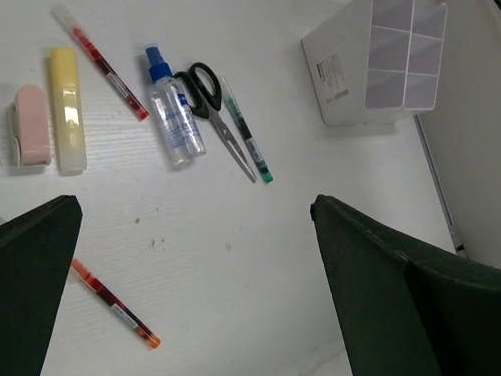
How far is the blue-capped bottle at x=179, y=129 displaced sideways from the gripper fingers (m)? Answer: left by 0.027m
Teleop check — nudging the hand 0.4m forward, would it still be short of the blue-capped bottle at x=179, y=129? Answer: no
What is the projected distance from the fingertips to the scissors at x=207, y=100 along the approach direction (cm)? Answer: 26.2cm
